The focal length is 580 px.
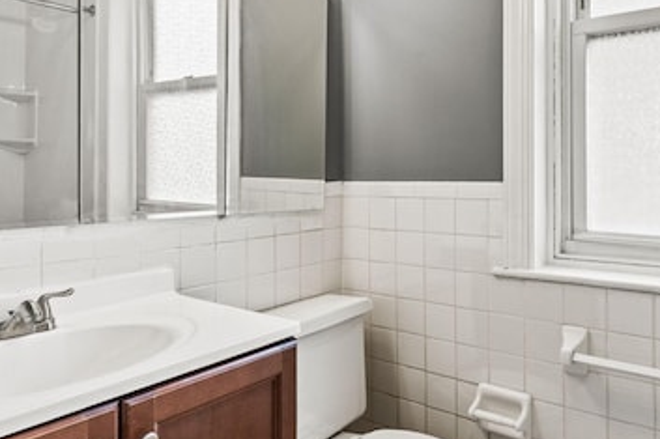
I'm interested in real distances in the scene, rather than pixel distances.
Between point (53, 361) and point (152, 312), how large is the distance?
22 centimetres

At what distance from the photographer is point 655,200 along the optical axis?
1553mm

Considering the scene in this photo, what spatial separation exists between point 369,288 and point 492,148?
662 mm

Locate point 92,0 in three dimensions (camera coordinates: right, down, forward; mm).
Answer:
(-555, -518, 1364)

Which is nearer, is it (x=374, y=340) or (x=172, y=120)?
(x=172, y=120)

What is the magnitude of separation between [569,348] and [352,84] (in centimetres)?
111

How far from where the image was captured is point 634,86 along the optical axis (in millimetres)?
1554

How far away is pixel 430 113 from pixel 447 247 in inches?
17.1

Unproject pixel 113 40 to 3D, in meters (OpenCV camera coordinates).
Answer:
(-0.52, -0.44, 1.41)

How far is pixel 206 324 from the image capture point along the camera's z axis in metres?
1.30

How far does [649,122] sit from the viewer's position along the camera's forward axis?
1539 millimetres

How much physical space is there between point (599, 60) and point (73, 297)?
1525 mm

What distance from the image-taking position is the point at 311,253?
1.99m

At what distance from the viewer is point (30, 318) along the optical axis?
1.25 meters

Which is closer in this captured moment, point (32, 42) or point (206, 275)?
point (32, 42)

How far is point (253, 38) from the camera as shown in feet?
5.72

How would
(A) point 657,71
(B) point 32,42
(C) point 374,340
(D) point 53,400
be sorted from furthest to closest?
(C) point 374,340 > (A) point 657,71 > (B) point 32,42 > (D) point 53,400

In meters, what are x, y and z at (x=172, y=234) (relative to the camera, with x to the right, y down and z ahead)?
(-0.41, 0.03, 1.58)

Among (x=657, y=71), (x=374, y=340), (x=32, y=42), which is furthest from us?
(x=374, y=340)

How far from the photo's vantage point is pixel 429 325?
6.18 feet

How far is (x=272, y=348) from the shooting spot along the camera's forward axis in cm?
125

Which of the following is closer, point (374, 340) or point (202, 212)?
point (202, 212)

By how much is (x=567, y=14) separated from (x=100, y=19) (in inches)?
50.8
